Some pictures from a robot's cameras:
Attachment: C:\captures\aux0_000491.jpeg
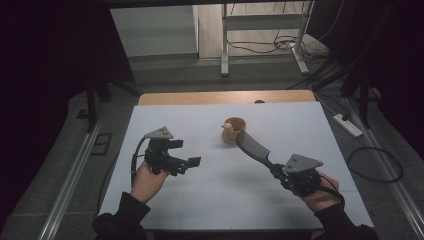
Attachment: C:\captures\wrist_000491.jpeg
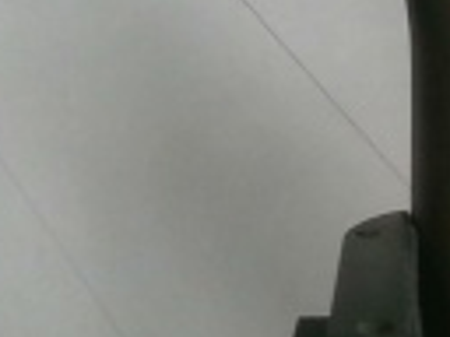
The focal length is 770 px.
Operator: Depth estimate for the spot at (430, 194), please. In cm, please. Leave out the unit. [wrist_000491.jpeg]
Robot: 8.5
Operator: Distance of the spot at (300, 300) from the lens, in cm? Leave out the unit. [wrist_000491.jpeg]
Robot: 20.5
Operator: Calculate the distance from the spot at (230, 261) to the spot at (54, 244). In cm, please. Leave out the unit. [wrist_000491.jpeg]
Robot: 4.5
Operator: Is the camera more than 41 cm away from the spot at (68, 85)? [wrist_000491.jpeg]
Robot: no
